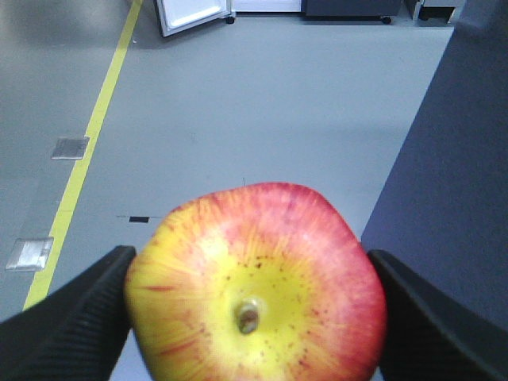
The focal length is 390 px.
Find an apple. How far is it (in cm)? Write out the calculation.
Position in the image: (252, 285)
Endpoints: (125, 281), (379, 281)
Apparent span = 379 − 125 = 254 px
Physical span ≈ 6.7 cm
Distance from the camera = focal length × physical span / apparent span = 390 × 6.7 / 254 = 10.3 cm
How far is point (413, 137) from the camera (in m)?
0.842
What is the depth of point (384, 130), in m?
1.558
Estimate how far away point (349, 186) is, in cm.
139.0
